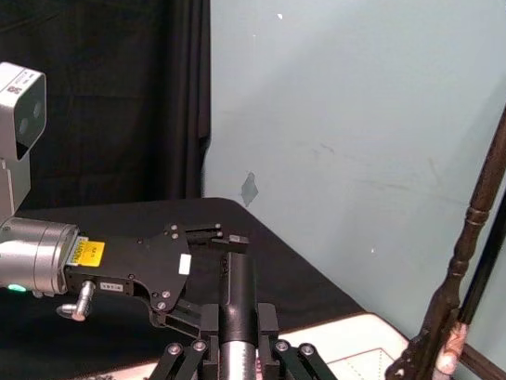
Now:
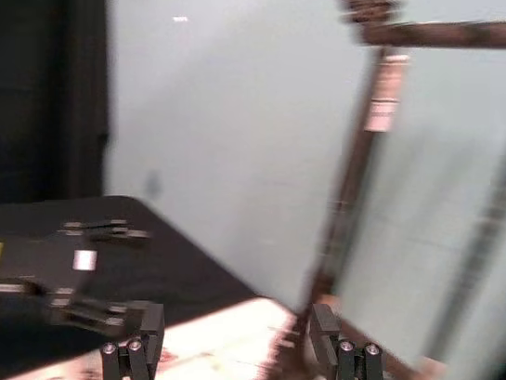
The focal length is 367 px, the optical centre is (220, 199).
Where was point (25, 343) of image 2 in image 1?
[127, 338]
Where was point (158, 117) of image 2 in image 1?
[255, 119]
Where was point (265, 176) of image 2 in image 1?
[374, 179]
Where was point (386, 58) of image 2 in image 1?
out of view
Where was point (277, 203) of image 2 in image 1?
[387, 209]
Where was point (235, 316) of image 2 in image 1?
[336, 332]
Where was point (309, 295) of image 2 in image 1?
[433, 319]
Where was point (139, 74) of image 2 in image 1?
[237, 77]
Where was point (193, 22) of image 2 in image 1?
[293, 18]
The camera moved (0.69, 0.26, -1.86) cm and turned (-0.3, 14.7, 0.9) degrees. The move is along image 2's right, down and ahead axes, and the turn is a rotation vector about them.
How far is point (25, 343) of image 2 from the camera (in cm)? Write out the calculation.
Same point in image 1: (127, 338)
Lens distortion: small
Without the rotation = (127, 338) rotated by (0.3, -14.7, -0.9) degrees = (20, 353)
Shift in y = 353 - 343 = 10 px
Pixels from centre = 353 - 199 = 154 px
Depth = (focal length * move down - pixels from centre * move ahead) / shift = (367 * 0.26 - 154 * (-1.86)) / 10 = (95.42 - (-286.44)) / 10 = 381.86 / 10 = 38.2 cm
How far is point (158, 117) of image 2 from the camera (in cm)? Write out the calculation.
Same point in image 1: (255, 119)
Lens distortion: small
Without the rotation = (255, 119) rotated by (0.3, -14.7, -0.9) degrees = (159, 116)
Shift in x = 159 - 158 = 1 px, too small to triangulate
Estimated depth ~ 75.5 cm
